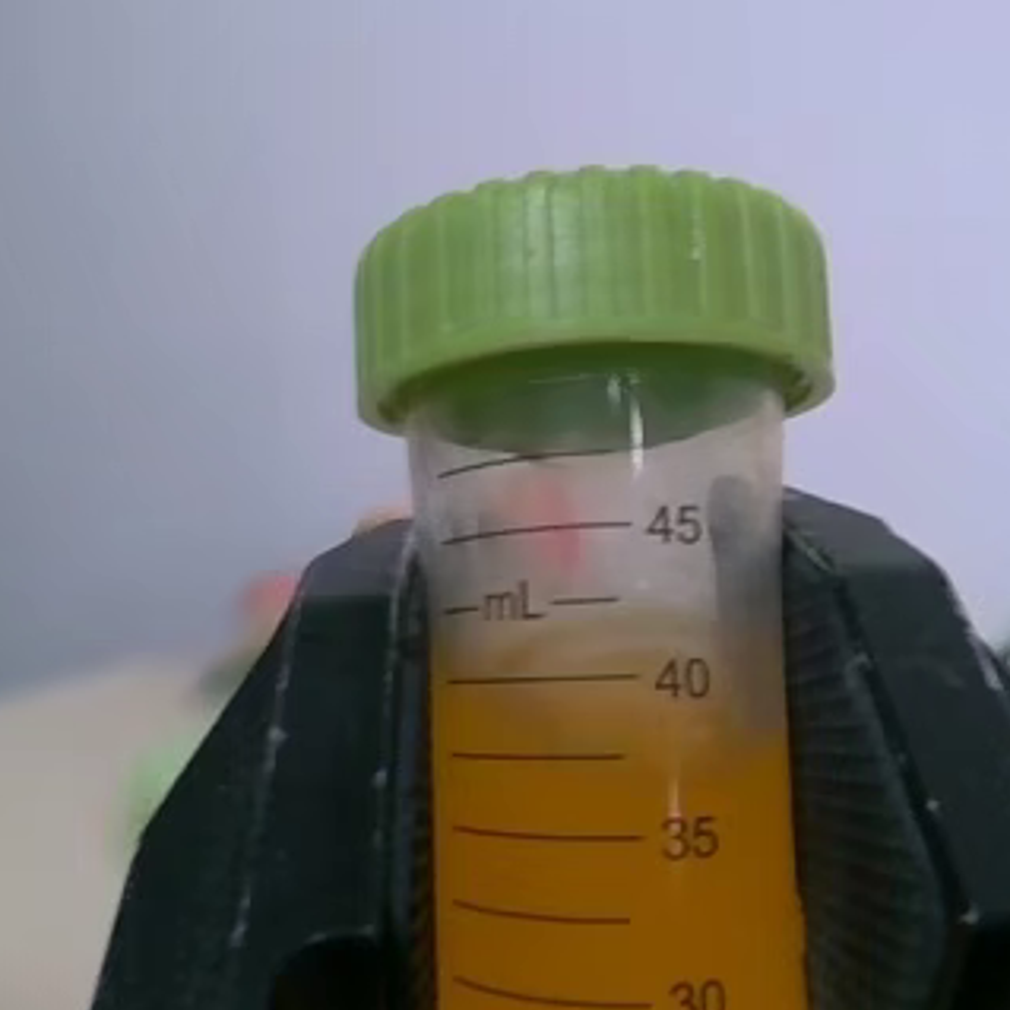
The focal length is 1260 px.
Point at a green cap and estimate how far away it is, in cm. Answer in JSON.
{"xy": [593, 254], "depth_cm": 7.8}
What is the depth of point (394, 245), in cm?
8.6
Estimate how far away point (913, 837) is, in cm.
6.3
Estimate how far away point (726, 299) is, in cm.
7.9
